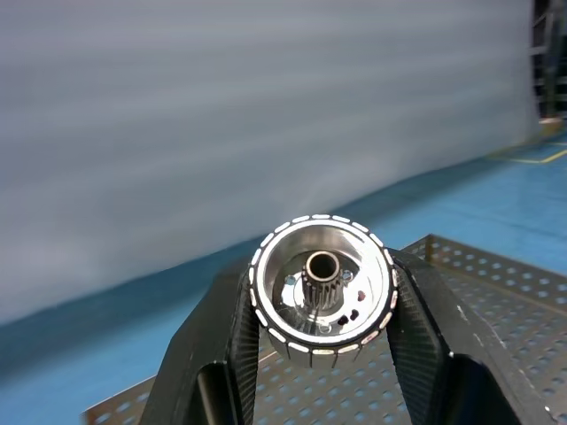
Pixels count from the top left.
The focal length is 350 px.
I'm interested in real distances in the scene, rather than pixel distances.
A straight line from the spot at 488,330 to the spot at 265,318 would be 4.3 centimetres long.
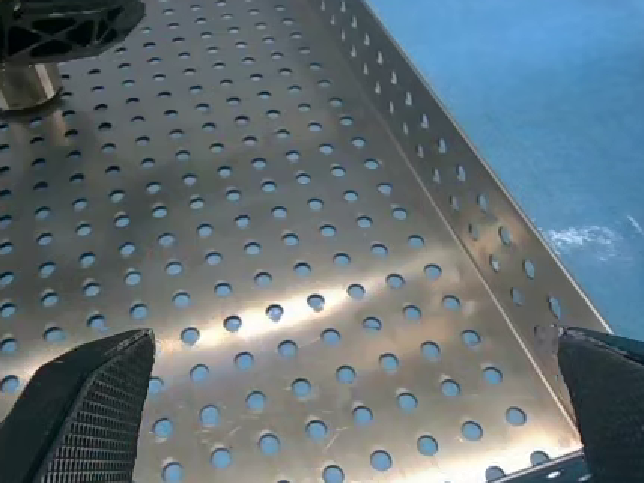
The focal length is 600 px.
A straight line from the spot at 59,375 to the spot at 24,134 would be 25.3 centimetres long.
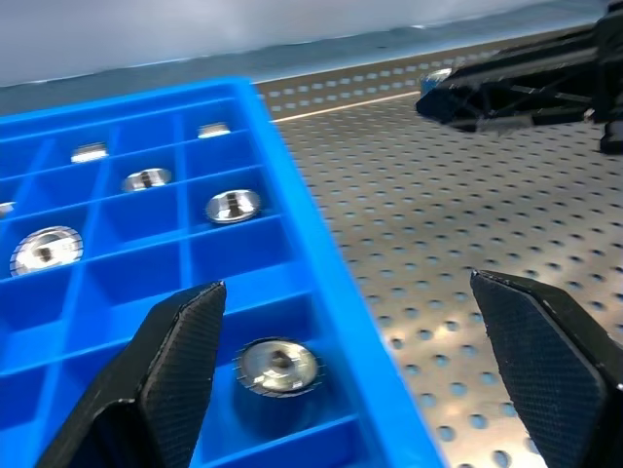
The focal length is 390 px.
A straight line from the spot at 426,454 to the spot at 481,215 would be 23.8 centimetres long.
